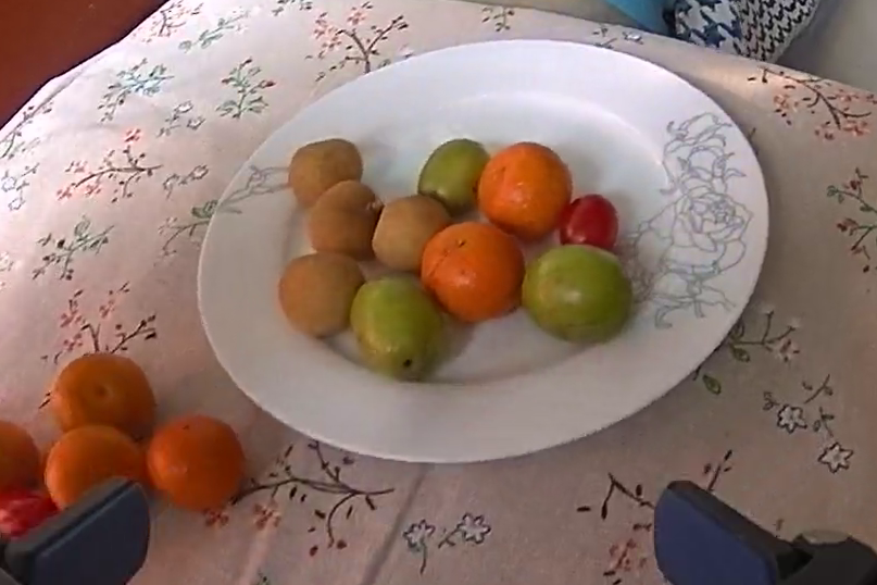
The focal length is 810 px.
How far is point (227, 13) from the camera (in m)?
0.455
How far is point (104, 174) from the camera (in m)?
0.383
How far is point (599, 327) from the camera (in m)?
0.229
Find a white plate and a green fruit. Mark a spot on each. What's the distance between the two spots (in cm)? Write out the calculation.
White plate: at (642, 138), depth ≈ 29.4 cm
Green fruit: at (576, 290), depth ≈ 22.7 cm
Gap in the image plane ≈ 7.2 cm
Depth gap = 29.4 - 22.7 = 6.7 cm
Distance = √(gap in the image plane² + depth gap²) = √(7.2² + 6.7²) = 9.8 cm
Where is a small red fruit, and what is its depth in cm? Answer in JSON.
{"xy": [588, 222], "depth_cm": 25.5}
